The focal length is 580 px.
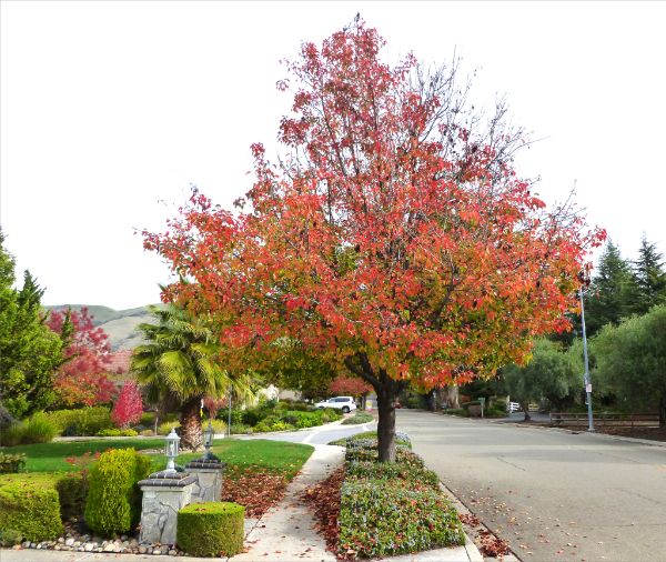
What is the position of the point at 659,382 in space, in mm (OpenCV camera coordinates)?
(13779, 4281, 24312)

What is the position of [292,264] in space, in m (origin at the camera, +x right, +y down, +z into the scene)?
(-0.57, -0.23, 8.11)

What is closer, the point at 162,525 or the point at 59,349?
the point at 162,525

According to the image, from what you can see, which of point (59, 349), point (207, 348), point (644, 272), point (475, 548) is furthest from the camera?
point (644, 272)

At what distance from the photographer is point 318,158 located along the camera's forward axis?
1102cm

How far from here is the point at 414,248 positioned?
884 centimetres

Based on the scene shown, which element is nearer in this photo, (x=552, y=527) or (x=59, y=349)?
(x=552, y=527)

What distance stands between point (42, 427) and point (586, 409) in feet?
129

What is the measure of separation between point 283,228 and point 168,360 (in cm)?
978

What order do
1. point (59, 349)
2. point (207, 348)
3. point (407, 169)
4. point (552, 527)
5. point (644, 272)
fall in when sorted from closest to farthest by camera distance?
point (552, 527) → point (407, 169) → point (207, 348) → point (59, 349) → point (644, 272)

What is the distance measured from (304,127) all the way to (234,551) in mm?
7660

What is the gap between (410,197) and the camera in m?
9.20

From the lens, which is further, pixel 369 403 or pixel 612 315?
pixel 369 403

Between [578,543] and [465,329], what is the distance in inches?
130

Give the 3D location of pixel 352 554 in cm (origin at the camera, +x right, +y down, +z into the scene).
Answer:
(22, 304, 640)

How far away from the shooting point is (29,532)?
7.01 metres

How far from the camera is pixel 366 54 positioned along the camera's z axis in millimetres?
10766

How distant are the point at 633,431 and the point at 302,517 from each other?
82.5 feet

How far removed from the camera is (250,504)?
372 inches

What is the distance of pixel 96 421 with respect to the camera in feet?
89.7

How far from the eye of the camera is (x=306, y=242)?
28.3ft

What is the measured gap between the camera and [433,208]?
9508mm

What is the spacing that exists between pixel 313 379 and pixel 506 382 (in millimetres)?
34723
